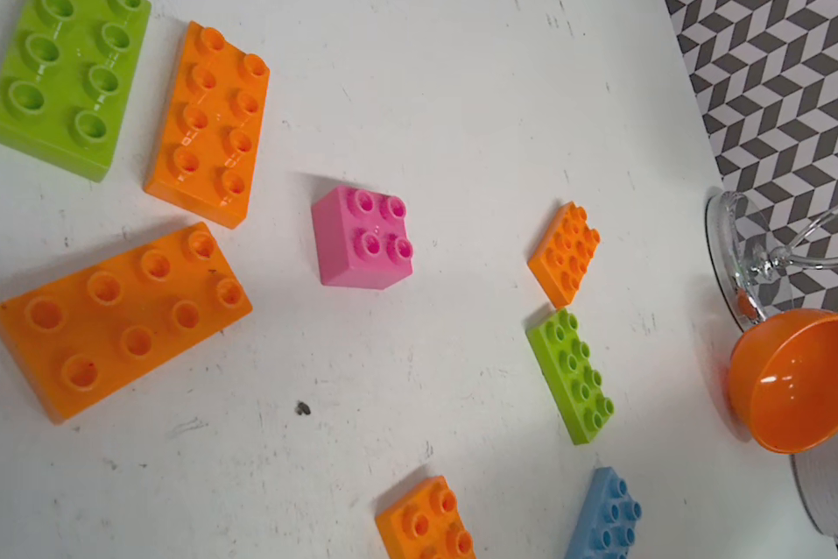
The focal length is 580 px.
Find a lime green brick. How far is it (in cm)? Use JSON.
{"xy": [72, 55], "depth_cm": 17.5}
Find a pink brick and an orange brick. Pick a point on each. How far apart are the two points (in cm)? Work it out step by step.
Pink brick: pixel (363, 249), depth ≈ 21.6 cm
Orange brick: pixel (95, 329), depth ≈ 16.0 cm
Offset in the image plane ≈ 7.4 cm
Depth offset = 21.6 - 16.0 = 5.6 cm
Distance = sqrt(offset in the image plane^2 + depth offset^2) = sqrt(7.4^2 + 5.6^2) = 9.3 cm
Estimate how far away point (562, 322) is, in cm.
31.7
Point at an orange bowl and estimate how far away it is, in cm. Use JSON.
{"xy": [801, 365], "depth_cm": 46.2}
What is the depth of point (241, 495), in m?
0.185
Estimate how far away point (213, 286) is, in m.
0.182
